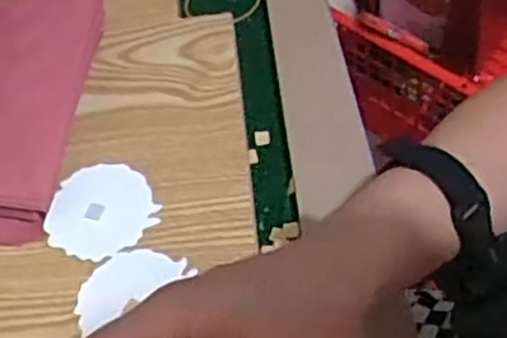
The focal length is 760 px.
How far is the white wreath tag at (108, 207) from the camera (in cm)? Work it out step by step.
Opposite edges: (44, 220), (159, 220)
Real span ≈ 7.6 cm
Span in pixels = 159 - 44 = 115 px
Distance from the camera = focal length * real span / span in pixels = 760 * 7.6 / 115 = 50.2 cm
